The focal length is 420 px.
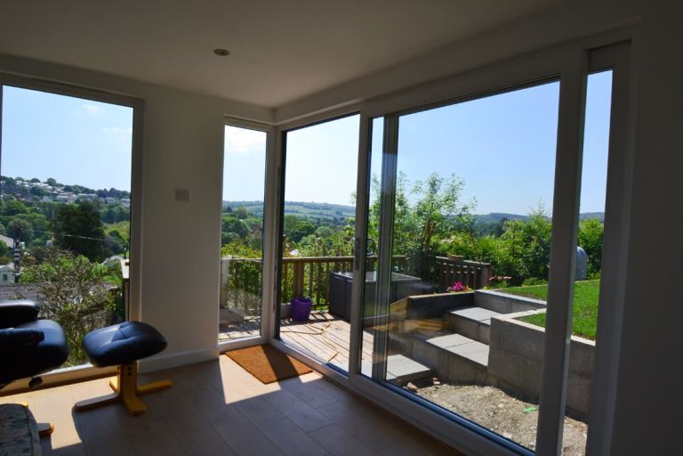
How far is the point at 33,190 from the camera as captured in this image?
2.99 metres

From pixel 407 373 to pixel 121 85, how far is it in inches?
118

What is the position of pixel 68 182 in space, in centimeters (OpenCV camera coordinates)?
(-205, -34, 313)

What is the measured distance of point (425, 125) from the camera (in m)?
2.67

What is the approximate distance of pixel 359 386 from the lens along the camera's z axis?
3107 mm

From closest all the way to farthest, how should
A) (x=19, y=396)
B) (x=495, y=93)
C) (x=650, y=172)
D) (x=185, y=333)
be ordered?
(x=650, y=172), (x=495, y=93), (x=19, y=396), (x=185, y=333)

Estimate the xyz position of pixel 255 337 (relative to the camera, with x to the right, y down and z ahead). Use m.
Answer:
(-0.86, 1.11, 4.19)

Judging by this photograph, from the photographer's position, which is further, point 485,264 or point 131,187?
point 131,187

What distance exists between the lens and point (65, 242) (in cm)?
314

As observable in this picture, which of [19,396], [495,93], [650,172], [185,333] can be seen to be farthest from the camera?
[185,333]

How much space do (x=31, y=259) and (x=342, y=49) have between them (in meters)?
2.66

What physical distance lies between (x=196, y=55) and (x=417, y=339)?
230 cm

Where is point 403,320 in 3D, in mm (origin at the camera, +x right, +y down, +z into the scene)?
(421, 627, 2836)

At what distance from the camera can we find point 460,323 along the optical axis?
247 centimetres

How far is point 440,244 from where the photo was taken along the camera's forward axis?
2.58 metres

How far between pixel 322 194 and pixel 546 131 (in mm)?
2167

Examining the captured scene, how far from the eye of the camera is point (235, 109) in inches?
148

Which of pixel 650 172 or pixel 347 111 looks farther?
pixel 347 111

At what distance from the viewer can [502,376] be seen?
225 cm

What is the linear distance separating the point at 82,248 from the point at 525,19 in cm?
333

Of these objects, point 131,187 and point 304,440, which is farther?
point 131,187

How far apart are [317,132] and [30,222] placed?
7.58ft

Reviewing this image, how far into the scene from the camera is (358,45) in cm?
240
